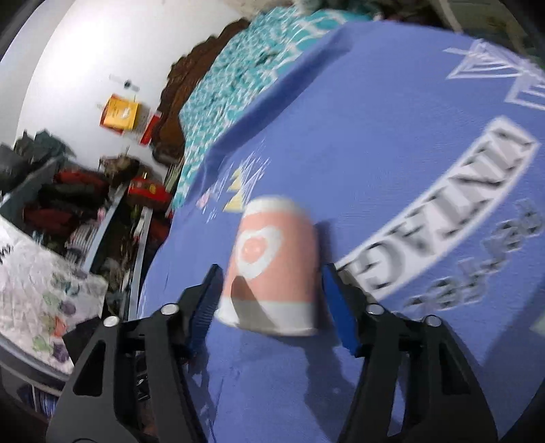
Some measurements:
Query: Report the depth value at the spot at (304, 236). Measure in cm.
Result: 12.8
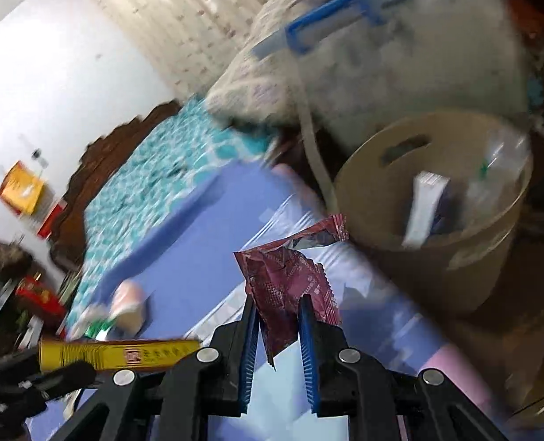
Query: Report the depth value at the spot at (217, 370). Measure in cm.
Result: 7.1
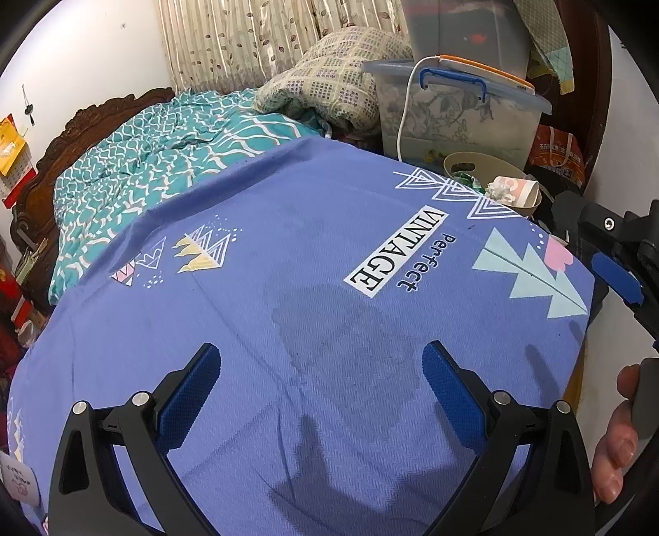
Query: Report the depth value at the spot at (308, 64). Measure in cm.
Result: 57.4
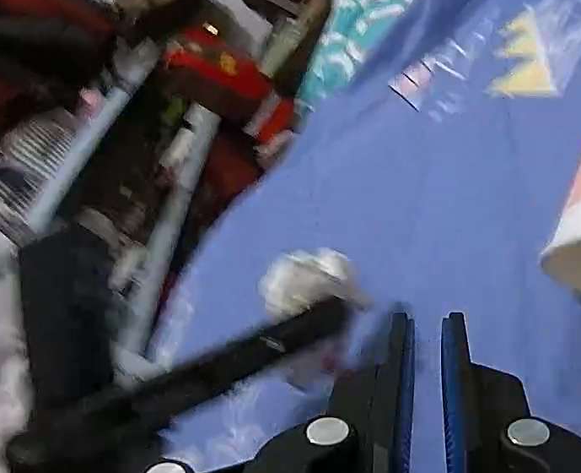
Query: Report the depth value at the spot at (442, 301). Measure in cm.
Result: 25.4
